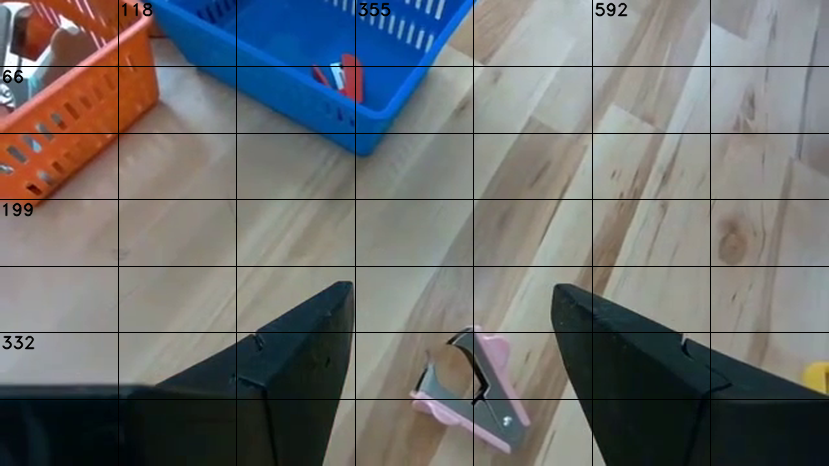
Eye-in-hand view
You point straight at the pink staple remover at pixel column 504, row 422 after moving 3.0 centimeters right and 9.3 centimeters down.
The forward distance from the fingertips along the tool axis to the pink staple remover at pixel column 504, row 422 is 5.8 centimeters.
